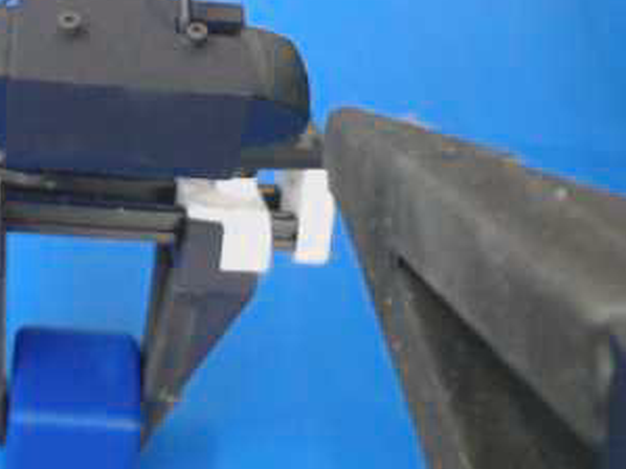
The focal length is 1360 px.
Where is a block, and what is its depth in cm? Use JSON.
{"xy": [74, 413], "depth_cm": 41.0}
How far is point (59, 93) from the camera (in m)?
0.30
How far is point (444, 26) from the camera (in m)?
0.68
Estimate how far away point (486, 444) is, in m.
0.13
